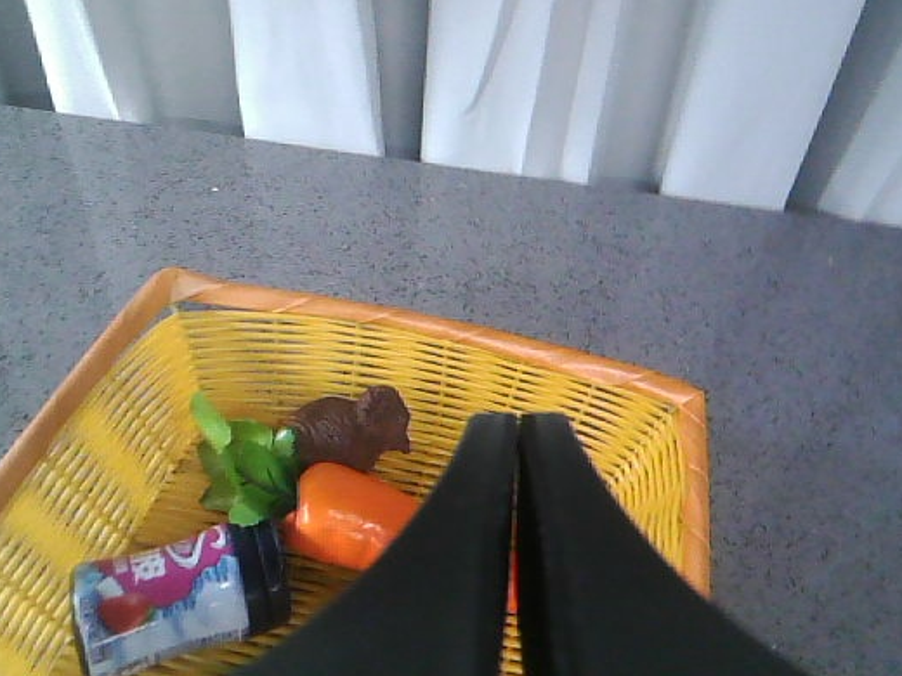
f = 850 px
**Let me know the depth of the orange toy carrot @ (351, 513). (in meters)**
0.367

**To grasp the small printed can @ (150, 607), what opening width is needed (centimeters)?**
4.1

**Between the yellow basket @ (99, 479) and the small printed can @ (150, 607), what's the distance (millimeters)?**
75

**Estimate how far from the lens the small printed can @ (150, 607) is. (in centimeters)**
33.2

